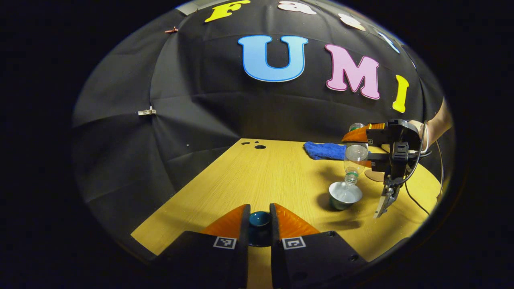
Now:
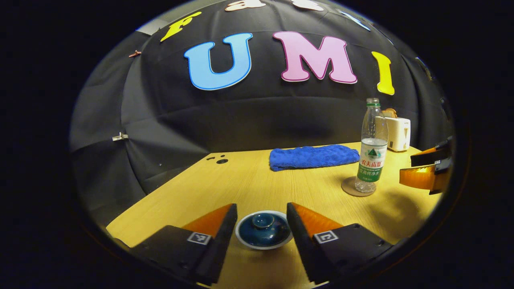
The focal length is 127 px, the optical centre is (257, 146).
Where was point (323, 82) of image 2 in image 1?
[355, 94]
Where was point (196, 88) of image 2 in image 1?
[249, 76]
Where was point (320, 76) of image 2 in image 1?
[354, 89]
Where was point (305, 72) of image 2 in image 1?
[344, 84]
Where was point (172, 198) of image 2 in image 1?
[230, 179]
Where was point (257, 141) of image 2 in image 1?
[293, 133]
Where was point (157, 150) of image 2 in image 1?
[187, 129]
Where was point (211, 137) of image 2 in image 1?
[250, 124]
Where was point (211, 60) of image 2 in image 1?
[267, 54]
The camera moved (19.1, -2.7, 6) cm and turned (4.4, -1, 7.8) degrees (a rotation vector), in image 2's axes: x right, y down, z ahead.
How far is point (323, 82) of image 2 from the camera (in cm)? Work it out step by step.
Same point in image 1: (355, 94)
Lens distortion: too large to triangulate
Depth by eye: about 42.3 cm
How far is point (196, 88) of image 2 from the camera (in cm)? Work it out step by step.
Same point in image 1: (249, 76)
Lens distortion: too large to triangulate
Depth by eye: about 48.5 cm
